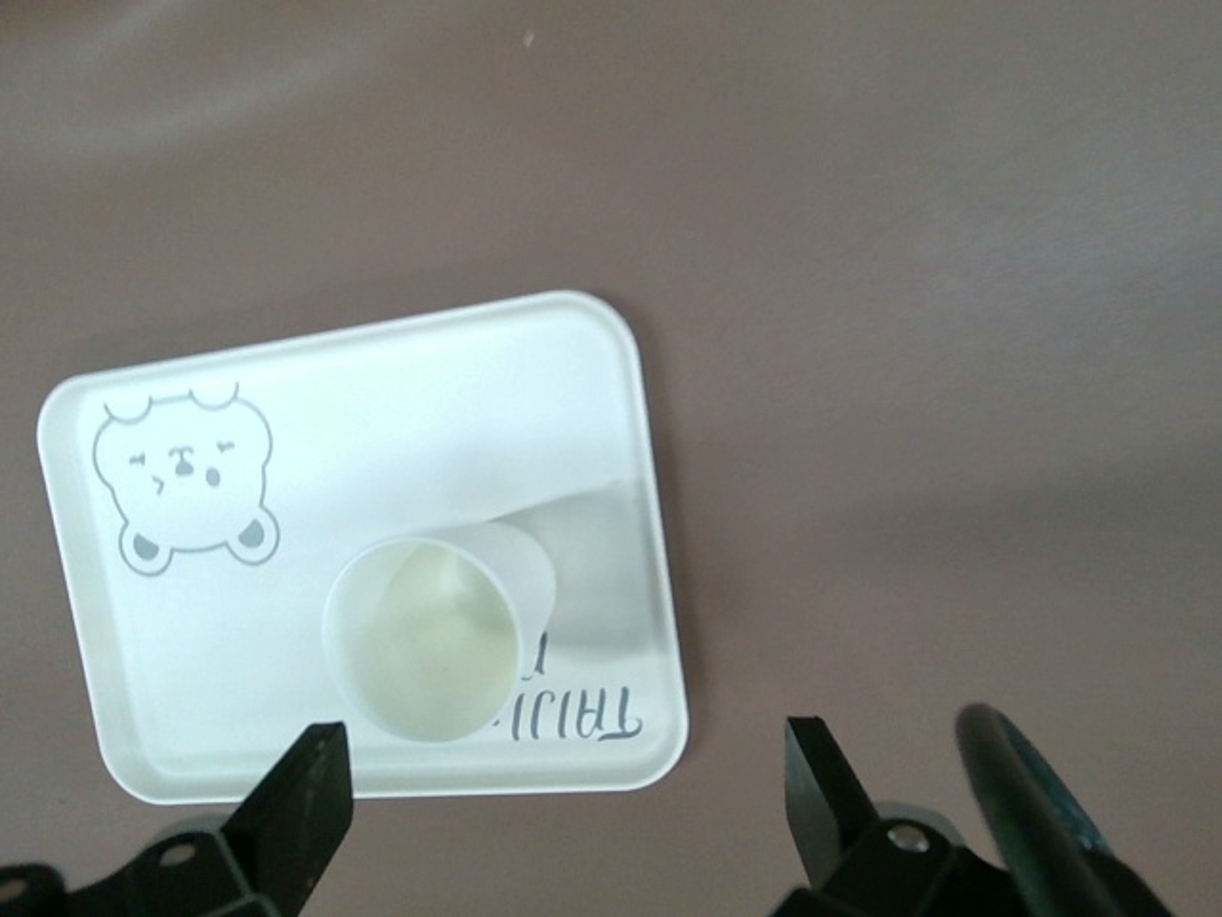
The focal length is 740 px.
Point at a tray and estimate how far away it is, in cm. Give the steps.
Pixel: (333, 444)
Edge pixels: (326, 334), (407, 793)
Apparent size = √((407 − 326)² + (793 − 334)²) = 466 px
Actual size ≈ 22.3 cm
Depth = focal length × actual size / apparent size = 740 × 22.3 / 466 = 35.4 cm
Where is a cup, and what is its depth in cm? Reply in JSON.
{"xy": [434, 616], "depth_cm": 33.0}
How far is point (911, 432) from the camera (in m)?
0.302
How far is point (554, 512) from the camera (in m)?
0.333
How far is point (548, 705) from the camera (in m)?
0.342
